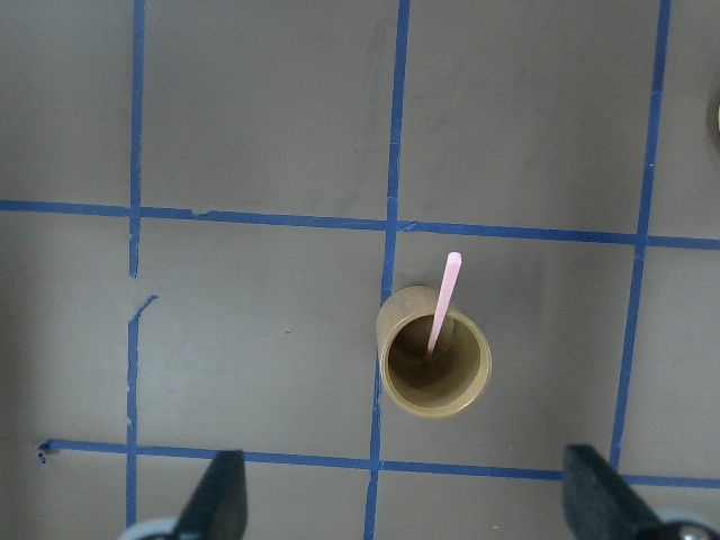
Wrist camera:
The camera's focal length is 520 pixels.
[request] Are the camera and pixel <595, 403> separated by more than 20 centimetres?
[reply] yes
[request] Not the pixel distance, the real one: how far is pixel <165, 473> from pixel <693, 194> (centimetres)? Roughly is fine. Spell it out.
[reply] fifty-eight centimetres
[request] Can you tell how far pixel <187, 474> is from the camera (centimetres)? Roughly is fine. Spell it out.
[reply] fifty-three centimetres
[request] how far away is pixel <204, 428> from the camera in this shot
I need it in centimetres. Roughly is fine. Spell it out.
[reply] fifty-two centimetres
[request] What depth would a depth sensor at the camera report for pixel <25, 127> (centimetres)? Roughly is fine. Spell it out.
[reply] forty-nine centimetres
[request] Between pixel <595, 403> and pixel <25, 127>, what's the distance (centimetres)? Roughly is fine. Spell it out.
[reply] sixty-one centimetres
